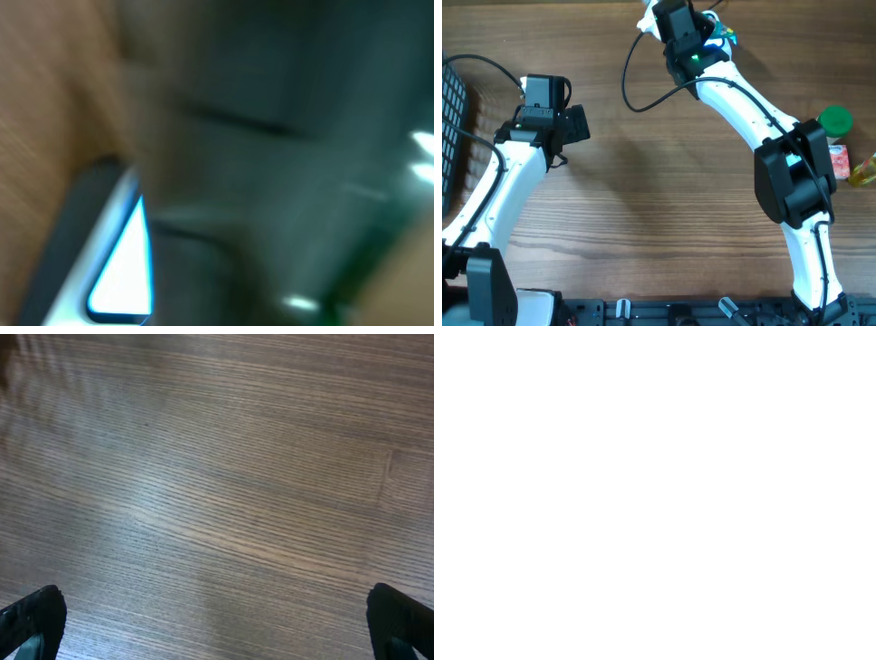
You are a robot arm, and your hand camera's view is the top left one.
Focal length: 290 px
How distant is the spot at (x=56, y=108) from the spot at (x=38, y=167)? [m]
Just about 0.042 m.
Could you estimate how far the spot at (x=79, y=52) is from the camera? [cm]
Somewhere near 21.2 cm.
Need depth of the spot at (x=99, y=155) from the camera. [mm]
That's 220 mm.
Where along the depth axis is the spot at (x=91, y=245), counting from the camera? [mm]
The spot at (x=91, y=245) sits about 140 mm away.
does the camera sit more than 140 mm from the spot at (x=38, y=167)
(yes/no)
Yes
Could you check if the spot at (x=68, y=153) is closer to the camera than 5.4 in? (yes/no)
No
